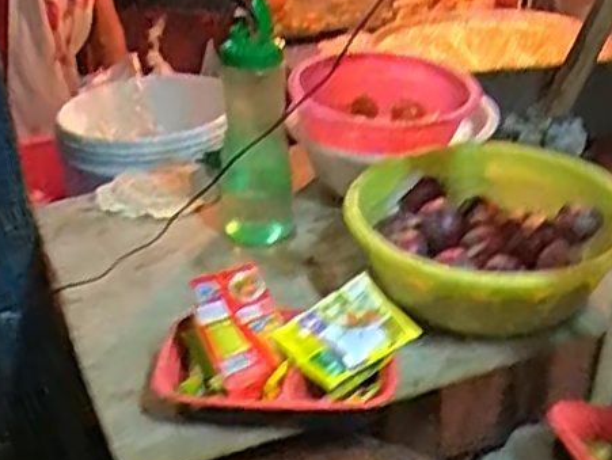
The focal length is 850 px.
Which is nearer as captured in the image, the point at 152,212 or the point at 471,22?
the point at 152,212

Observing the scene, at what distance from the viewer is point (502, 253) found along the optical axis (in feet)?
2.763

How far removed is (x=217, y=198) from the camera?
1065 millimetres

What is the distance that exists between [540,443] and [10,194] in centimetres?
67.2

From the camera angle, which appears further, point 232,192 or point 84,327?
point 232,192

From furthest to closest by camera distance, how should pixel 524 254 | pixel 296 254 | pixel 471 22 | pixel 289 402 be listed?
pixel 471 22
pixel 296 254
pixel 524 254
pixel 289 402

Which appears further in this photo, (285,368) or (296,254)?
(296,254)

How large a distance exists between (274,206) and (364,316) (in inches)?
11.20

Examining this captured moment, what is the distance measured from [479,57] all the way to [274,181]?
2.330 ft

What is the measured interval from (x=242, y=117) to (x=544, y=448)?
0.512 meters

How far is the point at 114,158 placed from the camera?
1286 mm

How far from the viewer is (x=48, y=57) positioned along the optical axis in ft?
6.137

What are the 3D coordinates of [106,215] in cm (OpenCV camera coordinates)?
(-26.3, -2.0, 111.7)

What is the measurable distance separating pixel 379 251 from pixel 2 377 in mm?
638

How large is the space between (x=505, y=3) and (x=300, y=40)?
18.78 inches

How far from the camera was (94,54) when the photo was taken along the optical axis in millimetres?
2106

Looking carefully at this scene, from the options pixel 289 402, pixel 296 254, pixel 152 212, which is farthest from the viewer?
pixel 152 212

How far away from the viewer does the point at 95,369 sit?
2.783ft

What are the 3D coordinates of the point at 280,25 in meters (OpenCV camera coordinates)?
(-0.057, -0.452, 1.899)

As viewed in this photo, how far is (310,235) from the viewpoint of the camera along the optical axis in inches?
42.17

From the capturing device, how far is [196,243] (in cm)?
104.9

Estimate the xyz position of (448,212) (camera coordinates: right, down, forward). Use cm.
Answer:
(15.1, -1.9, 91.0)

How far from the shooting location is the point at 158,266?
101.0cm
